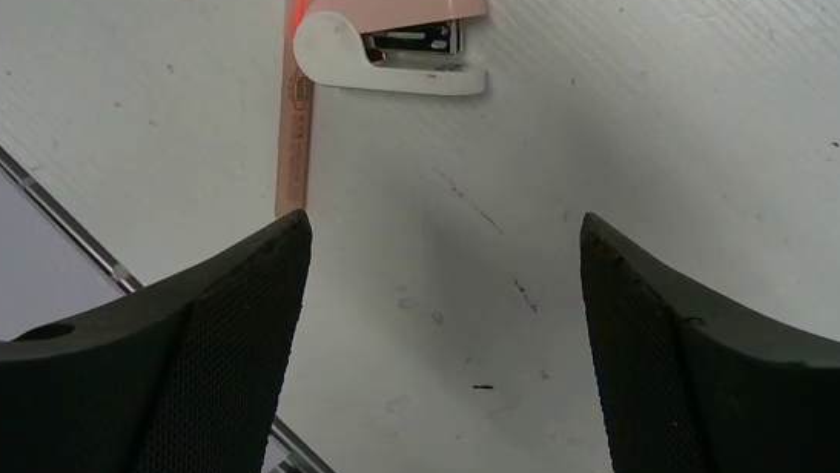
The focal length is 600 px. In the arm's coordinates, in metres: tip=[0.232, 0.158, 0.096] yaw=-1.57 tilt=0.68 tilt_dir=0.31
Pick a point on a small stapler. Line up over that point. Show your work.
Small stapler: pixel (384, 34)
Where the gripper would land: (505, 149)
Gap right in the picture: about -0.039 m
Gap up in the picture: about 0.043 m
Picture right, in the arm's axes = (cos(yaw), sin(yaw)) = (cos(-1.57), sin(-1.57)) = (0.001, -1.000)
Picture up, in the arm's axes = (-sin(yaw), cos(yaw)) = (1.000, 0.001)
Move = gap right * picture right + gap up * picture up = -0.039 * (0.001, -1.000) + 0.043 * (1.000, 0.001) = (0.043, 0.039) m
Goal = tip + move = (0.232, 0.158) + (0.043, 0.039) = (0.275, 0.197) m
Distance to move = sqrt(0.043^2 + 0.039^2) = 0.058 m
Lined up before moving (within 0.02 m)? 0.058 >= 0.02, so no
